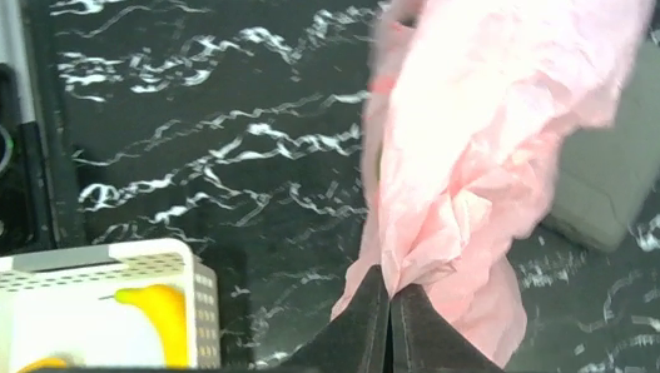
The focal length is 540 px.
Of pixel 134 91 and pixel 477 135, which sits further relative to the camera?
pixel 134 91

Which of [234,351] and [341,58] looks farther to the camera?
[341,58]

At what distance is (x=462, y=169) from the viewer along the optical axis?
0.14 metres

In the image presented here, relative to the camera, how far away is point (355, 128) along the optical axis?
541mm

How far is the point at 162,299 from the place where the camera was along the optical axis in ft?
1.59

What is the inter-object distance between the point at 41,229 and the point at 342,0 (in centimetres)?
37.6

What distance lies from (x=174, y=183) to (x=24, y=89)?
197mm

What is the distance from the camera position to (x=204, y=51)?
1.927 ft

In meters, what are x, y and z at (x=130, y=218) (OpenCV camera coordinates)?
(-0.188, 0.031, 0.544)

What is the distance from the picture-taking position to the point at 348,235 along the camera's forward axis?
1.676 feet

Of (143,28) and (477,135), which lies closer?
(477,135)

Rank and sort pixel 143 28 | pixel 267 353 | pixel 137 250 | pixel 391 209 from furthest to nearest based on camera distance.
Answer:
pixel 143 28 > pixel 267 353 > pixel 137 250 > pixel 391 209

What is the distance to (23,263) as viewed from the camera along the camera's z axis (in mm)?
458

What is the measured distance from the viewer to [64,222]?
0.55 metres

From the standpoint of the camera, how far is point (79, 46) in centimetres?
60.9

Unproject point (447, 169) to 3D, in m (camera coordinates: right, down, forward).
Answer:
(0.030, -0.004, 0.135)

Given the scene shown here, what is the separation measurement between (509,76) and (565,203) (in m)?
0.34

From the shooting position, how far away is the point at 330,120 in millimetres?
547

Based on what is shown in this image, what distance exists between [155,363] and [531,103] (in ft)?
1.45

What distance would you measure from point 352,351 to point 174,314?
0.42 m

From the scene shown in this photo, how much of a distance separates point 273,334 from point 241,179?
15.2 centimetres

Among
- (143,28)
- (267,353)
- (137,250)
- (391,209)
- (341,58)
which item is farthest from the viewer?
(143,28)

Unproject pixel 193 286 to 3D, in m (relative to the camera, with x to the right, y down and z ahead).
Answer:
(-0.105, 0.078, 0.439)
